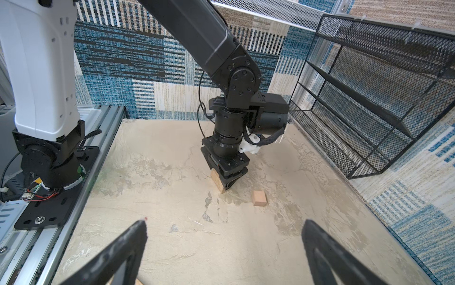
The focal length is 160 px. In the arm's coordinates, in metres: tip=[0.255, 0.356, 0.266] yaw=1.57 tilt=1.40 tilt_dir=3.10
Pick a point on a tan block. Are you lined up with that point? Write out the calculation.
Tan block: at (258, 197)
Spot straight below the gripper: below the image
Error right in the image ≈ 0.133 m
Error up in the image ≈ 0.190 m
Image right, in the arm's axes = (cos(yaw), sin(yaw)) = (cos(1.57), sin(1.57)) = (0.001, 1.000)
Image up, in the arm's axes = (-sin(yaw), cos(yaw)) = (-1.000, 0.001)
Move = error right × image right + error up × image up = 0.133 × (0.001, 1.000) + 0.190 × (-1.000, 0.001) = (-0.190, 0.133) m
Target = tip + move = (0.255, 0.356) + (-0.190, 0.133) = (0.065, 0.489) m
Length of the move = √((-0.190)² + 0.133²) = 0.232 m
Lined up (within 0.02 m)? 0.232 ≥ 0.02, so no
